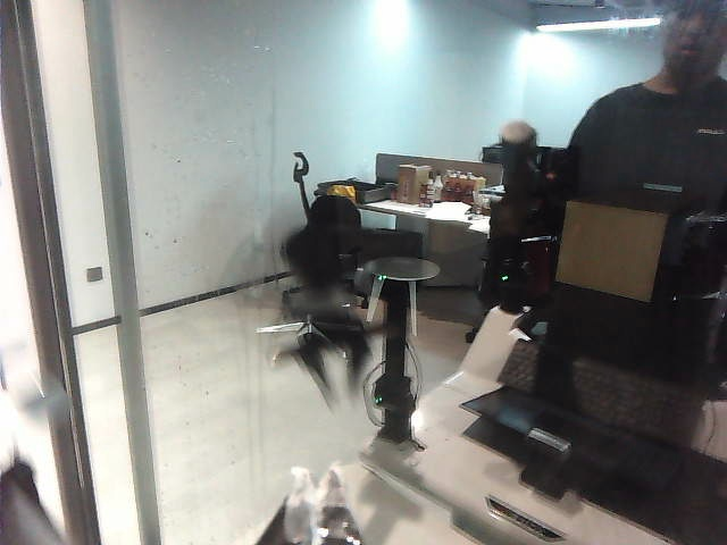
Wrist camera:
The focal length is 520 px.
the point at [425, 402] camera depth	126.5 centimeters
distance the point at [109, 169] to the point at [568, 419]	101.7 centimeters
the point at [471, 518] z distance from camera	93.0 centimeters
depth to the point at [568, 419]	114.4 centimeters
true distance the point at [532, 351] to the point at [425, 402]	32.1 centimeters
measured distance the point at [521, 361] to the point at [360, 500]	57.3 centimeters
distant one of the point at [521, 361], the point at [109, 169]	the point at [521, 361]
